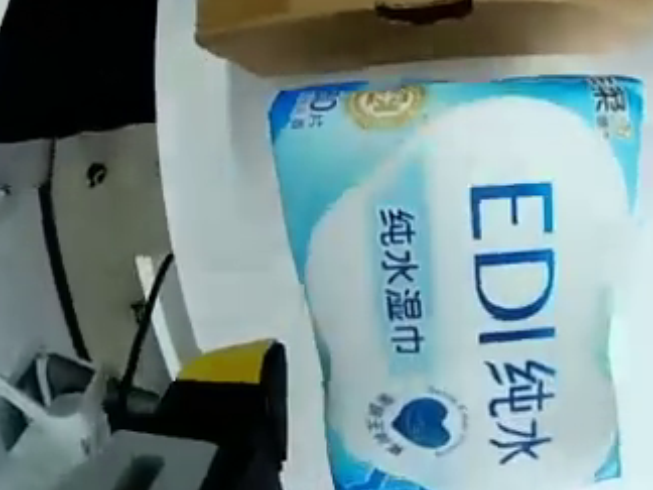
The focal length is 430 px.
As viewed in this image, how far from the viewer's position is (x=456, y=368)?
0.305 ft

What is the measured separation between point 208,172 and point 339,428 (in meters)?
0.17

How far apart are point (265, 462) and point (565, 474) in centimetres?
7.9

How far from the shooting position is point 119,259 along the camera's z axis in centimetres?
135.3

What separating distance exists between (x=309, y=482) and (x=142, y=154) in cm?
118.5

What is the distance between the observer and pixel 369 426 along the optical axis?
104 millimetres

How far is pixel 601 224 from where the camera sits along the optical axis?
77 millimetres

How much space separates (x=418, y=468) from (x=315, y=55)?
0.15 m

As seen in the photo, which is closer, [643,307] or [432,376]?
[432,376]

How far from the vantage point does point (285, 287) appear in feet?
0.80

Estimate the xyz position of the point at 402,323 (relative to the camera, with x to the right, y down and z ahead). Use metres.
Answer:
(0.016, 0.018, 0.094)

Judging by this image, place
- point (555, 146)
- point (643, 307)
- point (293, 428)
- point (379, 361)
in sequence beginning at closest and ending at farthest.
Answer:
1. point (555, 146)
2. point (379, 361)
3. point (643, 307)
4. point (293, 428)

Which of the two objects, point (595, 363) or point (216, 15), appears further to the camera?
point (216, 15)

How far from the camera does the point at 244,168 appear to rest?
0.23 metres

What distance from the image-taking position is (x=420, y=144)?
8.6cm

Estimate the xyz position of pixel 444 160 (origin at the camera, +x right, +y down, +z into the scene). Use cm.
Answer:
(2.4, -1.7, 8.4)

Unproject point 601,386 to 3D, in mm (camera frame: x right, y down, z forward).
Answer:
(64, 39, 86)

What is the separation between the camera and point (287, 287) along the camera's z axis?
24.4cm

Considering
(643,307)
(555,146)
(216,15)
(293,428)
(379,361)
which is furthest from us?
(293,428)

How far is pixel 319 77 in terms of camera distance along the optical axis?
0.684 ft

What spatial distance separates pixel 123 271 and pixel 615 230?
4.932ft

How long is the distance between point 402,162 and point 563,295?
4.6cm

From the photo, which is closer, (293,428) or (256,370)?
(256,370)
